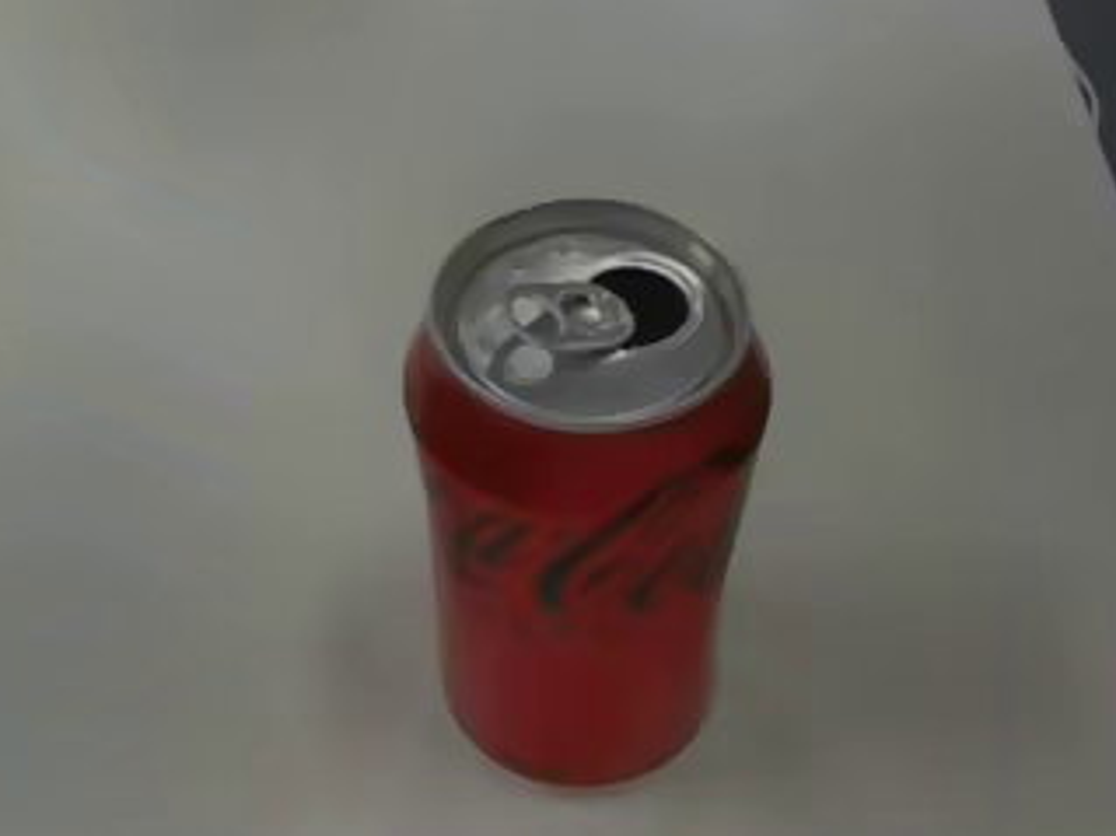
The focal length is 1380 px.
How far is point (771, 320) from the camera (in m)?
0.408
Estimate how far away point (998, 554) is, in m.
0.361
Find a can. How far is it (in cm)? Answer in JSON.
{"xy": [585, 494], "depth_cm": 22.6}
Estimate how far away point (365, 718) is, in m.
0.326
